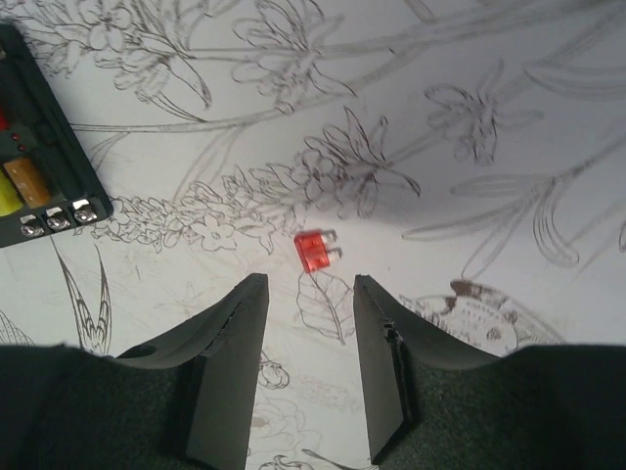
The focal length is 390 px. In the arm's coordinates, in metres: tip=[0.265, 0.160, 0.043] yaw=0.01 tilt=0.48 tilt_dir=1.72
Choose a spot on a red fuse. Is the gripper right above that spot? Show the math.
Red fuse: pixel (316, 257)
Spot straight below the gripper: (310, 244)
Error right in the image ≈ 0.003 m
Error up in the image ≈ -0.007 m
Image right, in the arm's axes = (cos(yaw), sin(yaw)) = (cos(0.01), sin(0.01)) = (1.000, 0.010)
Image up, in the arm's axes = (-sin(yaw), cos(yaw)) = (-0.010, 1.000)
Move = error right × image right + error up × image up = 0.003 × (1.000, 0.010) + (-0.007) × (-0.010, 1.000) = (0.003, -0.007) m
Target = tip + move = (0.265, 0.160) + (0.003, -0.007) = (0.268, 0.153) m
Length of the move = √(0.003² + (-0.007)²) = 0.008 m
Lined up (within 0.02 m)? 0.008 < 0.02, so yes
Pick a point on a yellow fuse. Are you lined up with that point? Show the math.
Yellow fuse: pixel (10, 200)
Spot straight below the gripper: (310, 244)
Error right in the image ≈ -0.121 m
Error up in the image ≈ 0.028 m
Image right, in the arm's axes = (cos(yaw), sin(yaw)) = (cos(0.01), sin(0.01)) = (1.000, 0.010)
Image up, in the arm's axes = (-sin(yaw), cos(yaw)) = (-0.010, 1.000)
Move = error right × image right + error up × image up = -0.121 × (1.000, 0.010) + 0.028 × (-0.010, 1.000) = (-0.121, 0.027) m
Target = tip + move = (0.265, 0.160) + (-0.121, 0.027) = (0.144, 0.187) m
Length of the move = √((-0.121)² + 0.027²) = 0.124 m
Lined up (within 0.02 m)? 0.124 ≥ 0.02, so no
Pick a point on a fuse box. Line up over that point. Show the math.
Fuse box: pixel (53, 193)
Spot straight below the gripper: (310, 244)
Error right in the image ≈ -0.106 m
Error up in the image ≈ 0.029 m
Image right, in the arm's axes = (cos(yaw), sin(yaw)) = (cos(0.01), sin(0.01)) = (1.000, 0.010)
Image up, in the arm's axes = (-sin(yaw), cos(yaw)) = (-0.010, 1.000)
Move = error right × image right + error up × image up = -0.106 × (1.000, 0.010) + 0.029 × (-0.010, 1.000) = (-0.106, 0.028) m
Target = tip + move = (0.265, 0.160) + (-0.106, 0.028) = (0.159, 0.188) m
Length of the move = √((-0.106)² + 0.028²) = 0.110 m
Already lined up (within 0.02 m)? 0.110 ≥ 0.02, so no
